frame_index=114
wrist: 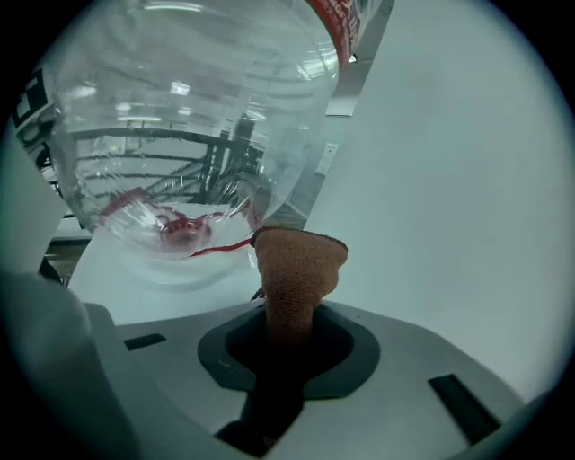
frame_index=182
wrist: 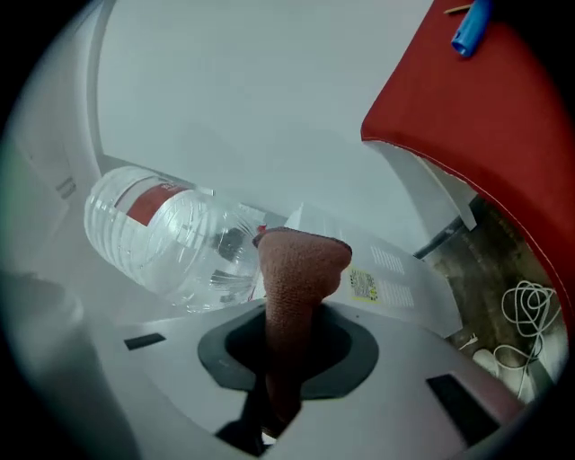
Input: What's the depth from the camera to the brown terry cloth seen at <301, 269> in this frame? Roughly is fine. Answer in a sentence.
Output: Along the camera's viewing axis, the brown terry cloth seen at <301, 269> is 0.08 metres out.
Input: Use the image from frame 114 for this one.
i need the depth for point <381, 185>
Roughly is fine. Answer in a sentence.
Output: Point <381, 185> is at a depth of 0.23 metres.
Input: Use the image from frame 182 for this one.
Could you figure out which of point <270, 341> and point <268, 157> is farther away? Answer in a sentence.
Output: Of the pair point <270, 341> and point <268, 157>, the one farther out is point <268, 157>.
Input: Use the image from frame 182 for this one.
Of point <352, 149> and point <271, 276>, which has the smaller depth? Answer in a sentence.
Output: In the depth comparison of point <352, 149> and point <271, 276>, the closer one is point <271, 276>.
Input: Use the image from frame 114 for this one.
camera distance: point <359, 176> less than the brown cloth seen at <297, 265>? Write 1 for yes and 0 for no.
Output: 0
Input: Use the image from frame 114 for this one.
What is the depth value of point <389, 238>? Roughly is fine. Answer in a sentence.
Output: The camera is separated from point <389, 238> by 0.22 metres.
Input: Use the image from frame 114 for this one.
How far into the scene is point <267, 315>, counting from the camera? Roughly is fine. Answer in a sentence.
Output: Point <267, 315> sits 0.08 metres from the camera.
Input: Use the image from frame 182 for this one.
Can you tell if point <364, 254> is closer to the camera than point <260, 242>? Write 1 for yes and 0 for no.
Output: 0
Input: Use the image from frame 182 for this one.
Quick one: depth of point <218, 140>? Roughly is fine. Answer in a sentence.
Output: Point <218, 140> lies at roughly 0.37 metres from the camera.
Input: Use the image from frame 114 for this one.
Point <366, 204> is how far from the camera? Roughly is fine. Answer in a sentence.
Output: From where the picture was taken, point <366, 204> is about 0.26 metres away.
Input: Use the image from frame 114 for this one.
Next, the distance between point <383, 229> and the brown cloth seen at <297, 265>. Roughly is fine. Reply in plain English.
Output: Straight-line distance, point <383, 229> to the brown cloth seen at <297, 265>: 0.24 metres.
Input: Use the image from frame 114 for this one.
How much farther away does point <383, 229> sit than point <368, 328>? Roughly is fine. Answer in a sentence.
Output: The additional distance from the camera to point <383, 229>, beyond point <368, 328>, is 0.18 metres.
